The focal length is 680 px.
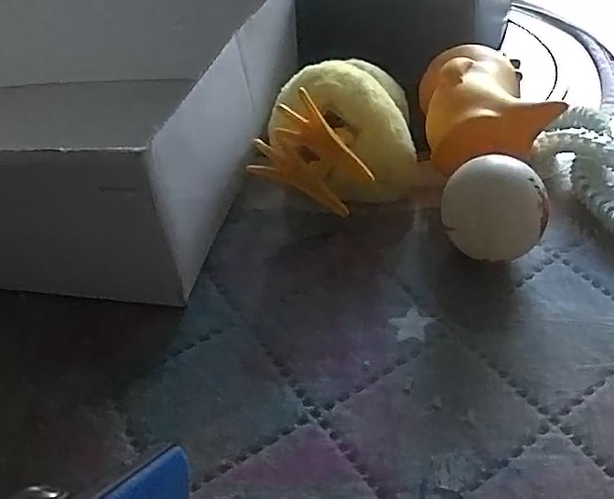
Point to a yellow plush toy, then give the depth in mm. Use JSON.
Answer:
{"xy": [342, 131], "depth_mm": 262}

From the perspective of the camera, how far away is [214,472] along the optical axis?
19.7 centimetres

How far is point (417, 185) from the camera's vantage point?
0.959 ft

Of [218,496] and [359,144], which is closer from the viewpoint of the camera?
[218,496]

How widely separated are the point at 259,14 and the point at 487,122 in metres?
0.115

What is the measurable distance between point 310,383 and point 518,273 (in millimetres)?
89

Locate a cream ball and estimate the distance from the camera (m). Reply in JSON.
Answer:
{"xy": [495, 208], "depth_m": 0.228}

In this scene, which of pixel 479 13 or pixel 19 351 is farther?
pixel 479 13

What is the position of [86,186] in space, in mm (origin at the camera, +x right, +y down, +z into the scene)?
(-74, -21, 219)

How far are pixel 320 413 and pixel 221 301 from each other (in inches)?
2.56

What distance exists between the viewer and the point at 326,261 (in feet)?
0.859

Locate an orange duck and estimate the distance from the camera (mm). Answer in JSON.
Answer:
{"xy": [479, 112], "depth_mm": 257}

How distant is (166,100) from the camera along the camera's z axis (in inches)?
14.89

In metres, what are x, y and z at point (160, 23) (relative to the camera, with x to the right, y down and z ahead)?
(-0.089, -0.132, 0.381)

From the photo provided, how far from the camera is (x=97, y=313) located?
25.4cm

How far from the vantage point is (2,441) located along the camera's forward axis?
0.212 m

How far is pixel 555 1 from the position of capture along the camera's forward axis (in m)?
0.465

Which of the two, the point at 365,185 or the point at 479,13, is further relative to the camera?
the point at 479,13

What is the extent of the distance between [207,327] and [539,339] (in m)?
0.116

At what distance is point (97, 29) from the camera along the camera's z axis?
0.390 m
